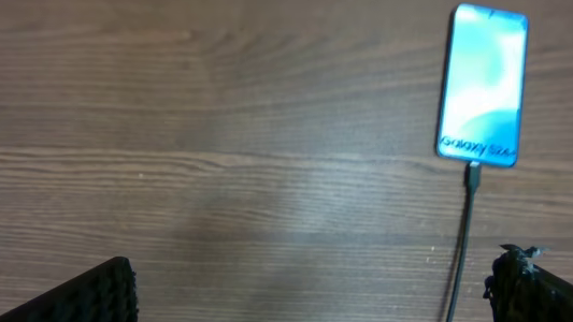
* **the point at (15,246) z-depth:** 0.320 m
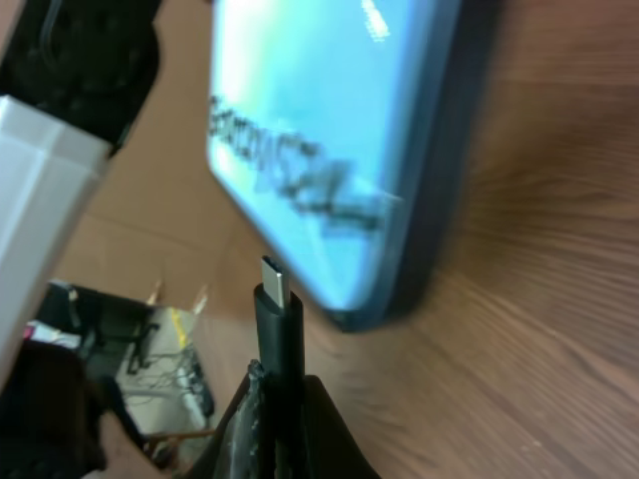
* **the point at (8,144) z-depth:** 0.183 m
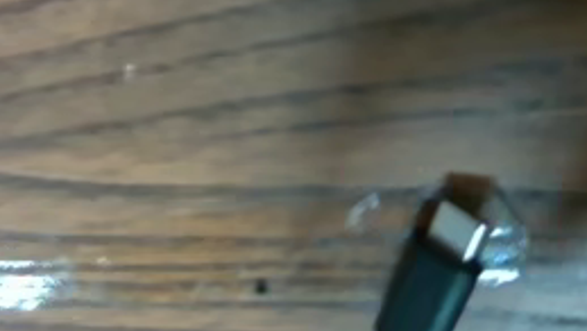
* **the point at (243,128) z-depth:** 0.119 m
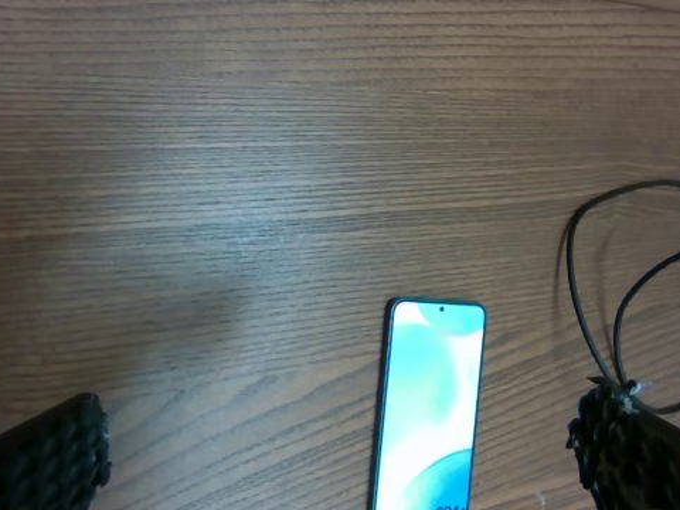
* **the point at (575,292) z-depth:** 0.351 m
